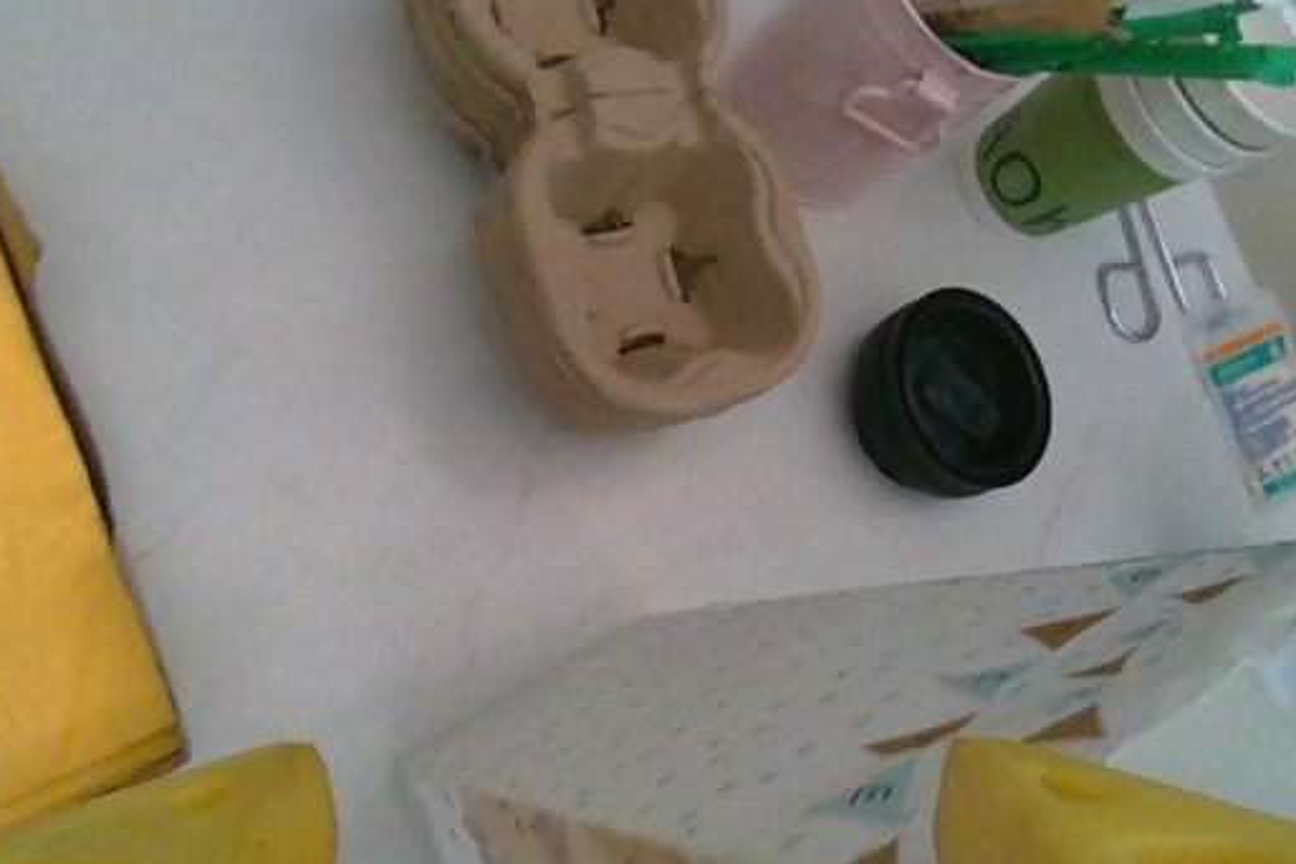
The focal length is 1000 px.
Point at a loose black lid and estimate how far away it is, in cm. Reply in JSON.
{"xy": [951, 395], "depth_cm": 44.3}
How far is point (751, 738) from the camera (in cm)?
17.9
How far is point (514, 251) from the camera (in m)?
0.315
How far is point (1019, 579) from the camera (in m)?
0.210
